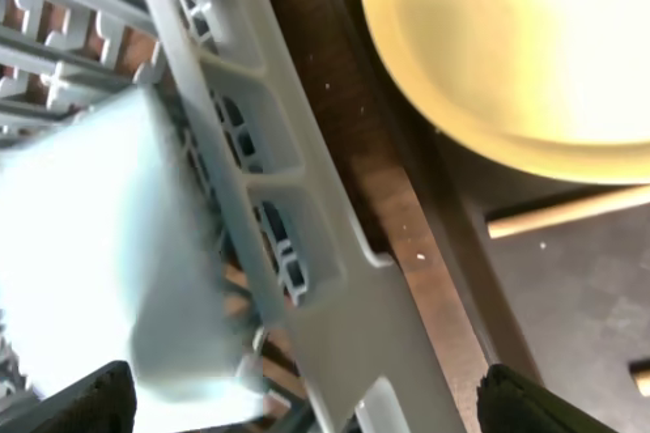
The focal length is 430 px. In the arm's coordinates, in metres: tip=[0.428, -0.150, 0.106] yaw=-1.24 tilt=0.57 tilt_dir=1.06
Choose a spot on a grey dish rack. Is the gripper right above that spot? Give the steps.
Grey dish rack: at (349, 321)
Where the gripper would land: (332, 360)
Gap right in the image ≈ -0.002 m
Gap up in the image ≈ 0.006 m
Image right, in the arm's axes = (cos(yaw), sin(yaw)) = (cos(-1.24), sin(-1.24)) = (0.325, -0.946)
Image up, in the arm's axes = (-sin(yaw), cos(yaw)) = (0.946, 0.325)
Move = gap right × image right + gap up × image up = -0.002 × (0.325, -0.946) + 0.006 × (0.946, 0.325) = (0.005, 0.004) m
Goal = tip + move = (0.428, -0.150) + (0.005, 0.004) = (0.433, -0.146) m
Length of the move = √(0.005² + 0.004²) = 0.006 m
Lined up (within 0.02 m)? 0.006 < 0.02, so yes
